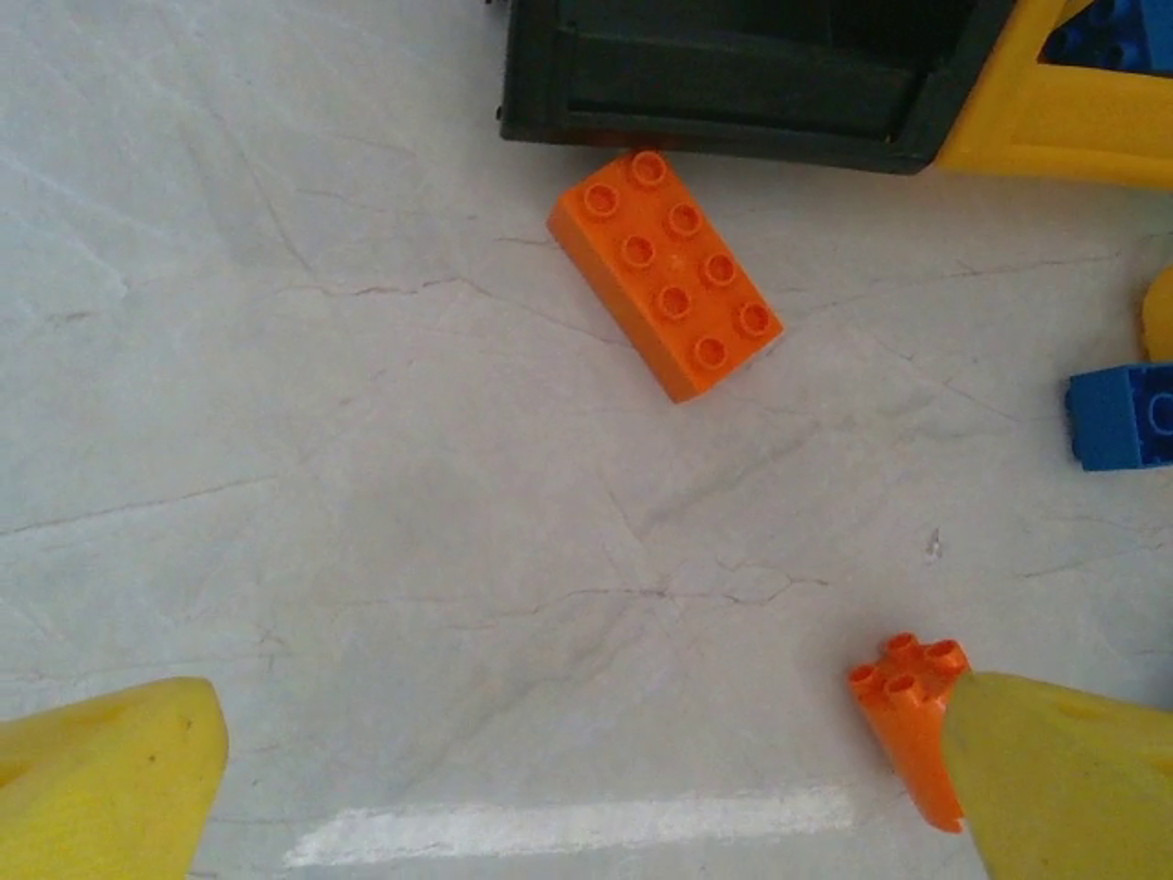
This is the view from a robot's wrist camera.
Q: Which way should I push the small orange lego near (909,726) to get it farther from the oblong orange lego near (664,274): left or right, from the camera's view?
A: Right.
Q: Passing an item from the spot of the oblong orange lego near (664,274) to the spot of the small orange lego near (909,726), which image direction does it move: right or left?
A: Right.
